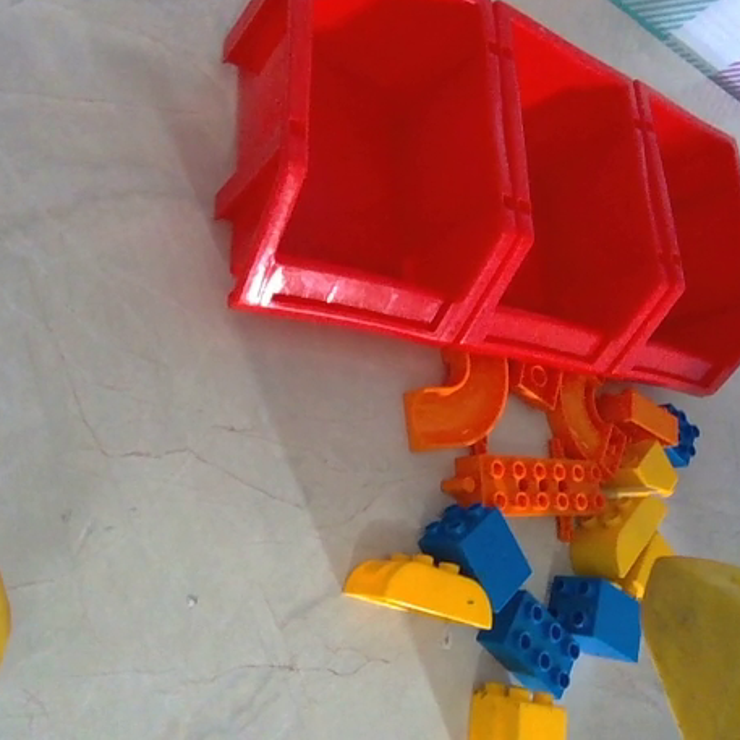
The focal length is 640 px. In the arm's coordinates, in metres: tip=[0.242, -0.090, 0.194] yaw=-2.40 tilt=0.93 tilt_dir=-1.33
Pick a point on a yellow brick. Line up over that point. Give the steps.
Yellow brick: at (506, 711)
Spot straight below the gripper: (64, 581)
Gap right in the image ≈ 0.199 m
Gap up in the image ≈ -0.061 m
Image right, in the arm's axes = (cos(yaw), sin(yaw)) = (cos(-2.40), sin(-2.40)) = (-0.737, -0.675)
Image up, in the arm's axes = (-sin(yaw), cos(yaw)) = (0.675, -0.737)
Move = gap right × image right + gap up × image up = 0.199 × (-0.737, -0.675) + (-0.061) × (0.675, -0.737) = (-0.188, -0.089) m
Target = tip + move = (0.242, -0.090) + (-0.188, -0.089) = (0.054, -0.179) m
Distance to move = √((-0.188)² + (-0.089)²) = 0.208 m
Lined up before moving (within 0.02 m)? 0.208 ≥ 0.02, so no
